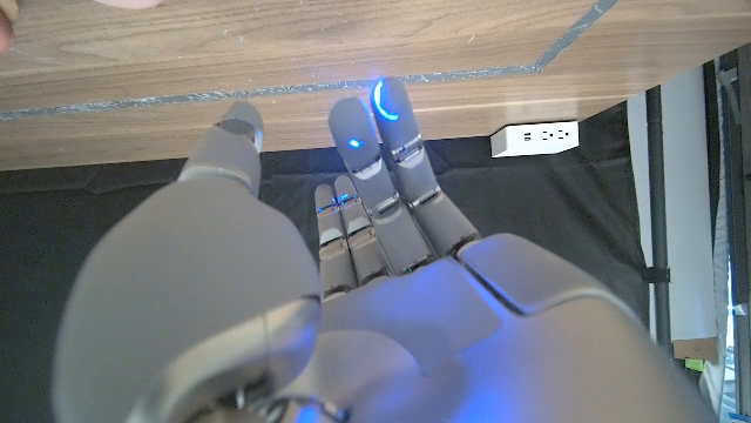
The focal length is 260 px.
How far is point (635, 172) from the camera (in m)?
0.498
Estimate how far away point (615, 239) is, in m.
0.516
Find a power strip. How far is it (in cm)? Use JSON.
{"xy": [538, 139], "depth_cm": 50.4}
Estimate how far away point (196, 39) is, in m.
0.226
